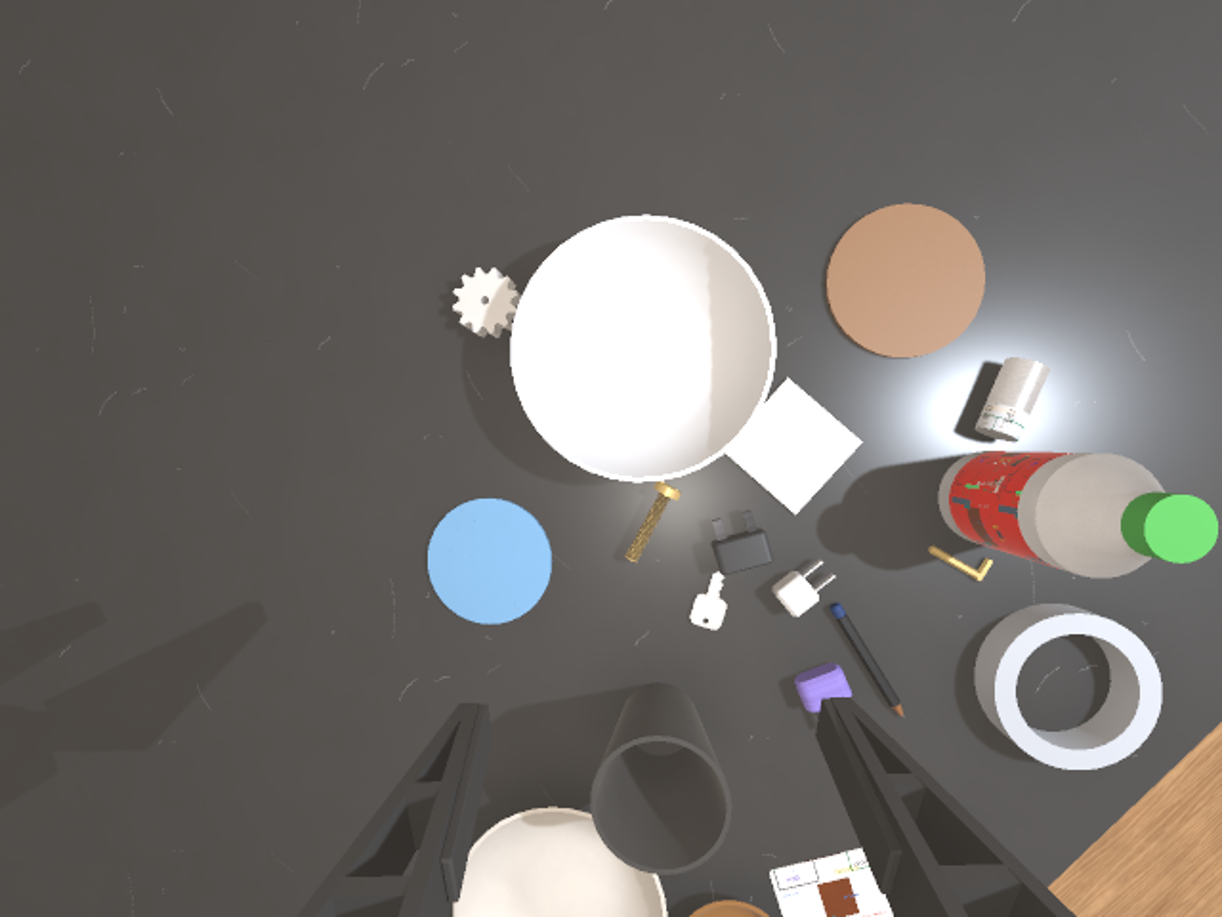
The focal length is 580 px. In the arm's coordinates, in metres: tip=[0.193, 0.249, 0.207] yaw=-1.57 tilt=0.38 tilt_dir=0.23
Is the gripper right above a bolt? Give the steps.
Bolt: pixel (652, 518)
Where the gripper would land: (656, 526)
Offset right in the picture ≈ -0.002 m
Offset up in the picture ≈ 0.008 m
Picture right, in the arm's axes = (cos(yaw), sin(yaw)) = (cos(-1.57), sin(-1.57)) = (0.001, -1.000)
Picture up, in the arm's axes = (-sin(yaw), cos(yaw)) = (1.000, 0.001)
Move = offset right · picture right + offset up · picture up = -0.002 · (0.001, -1.000) + 0.008 · (1.000, 0.001) = (0.008, 0.002) m
New position = tip + move = (0.193, 0.249) + (0.008, 0.002) = (0.201, 0.251) m
Distance to move = √(0.008² + 0.002²) = 0.008 m
Lined up (within 0.02 m)? 0.008 < 0.02, so yes
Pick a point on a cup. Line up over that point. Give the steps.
Cup: pixel (661, 786)
Where the gripper would land: (656, 526)
Offset right in the picture ≈ 0.002 m
Offset up in the picture ≈ -0.169 m
Picture right, in the arm's axes = (cos(yaw), sin(yaw)) = (cos(-1.57), sin(-1.57)) = (0.001, -1.000)
Picture up, in the arm's axes = (-sin(yaw), cos(yaw)) = (1.000, 0.001)
Move = offset right · picture right + offset up · picture up = 0.002 · (0.001, -1.000) + (-0.169) · (1.000, 0.001) = (-0.169, -0.002) m
New position = tip + move = (0.193, 0.249) + (-0.169, -0.002) = (0.024, 0.247) m
Distance to move = √((-0.169)² + (-0.002)²) = 0.169 m
Lined up to begin with (within 0.02 m)? 0.169 ≥ 0.02, so no
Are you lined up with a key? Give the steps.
Key: pixel (709, 604)
Where the gripper would land: (656, 526)
Offset right in the picture ≈ 0.038 m
Offset up in the picture ≈ -0.055 m
Picture right, in the arm's axes = (cos(yaw), sin(yaw)) = (cos(-1.57), sin(-1.57)) = (0.001, -1.000)
Picture up, in the arm's axes = (-sin(yaw), cos(yaw)) = (1.000, 0.001)
Move = offset right · picture right + offset up · picture up = 0.038 · (0.001, -1.000) + (-0.055) · (1.000, 0.001) = (-0.055, -0.038) m
New position = tip + move = (0.193, 0.249) + (-0.055, -0.038) = (0.138, 0.211) m
Distance to move = √((-0.055)² + (-0.038)²) = 0.067 m
Lined up (within 0.02 m)? 0.067 ≥ 0.02, so no
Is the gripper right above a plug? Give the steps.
Plug: pixel (741, 547)
Where the gripper would land: (656, 526)
Offset right in the picture ≈ 0.058 m
Offset up in the picture ≈ -0.011 m
Picture right, in the arm's axes = (cos(yaw), sin(yaw)) = (cos(-1.57), sin(-1.57)) = (0.001, -1.000)
Picture up, in the arm's axes = (-sin(yaw), cos(yaw)) = (1.000, 0.001)
Move = offset right · picture right + offset up · picture up = 0.058 · (0.001, -1.000) + (-0.011) · (1.000, 0.001) = (-0.011, -0.058) m
New position = tip + move = (0.193, 0.249) + (-0.011, -0.058) = (0.182, 0.191) m
Distance to move = √((-0.011)² + (-0.058)²) = 0.059 m
Lined up (within 0.02 m)? 0.059 ≥ 0.02, so no
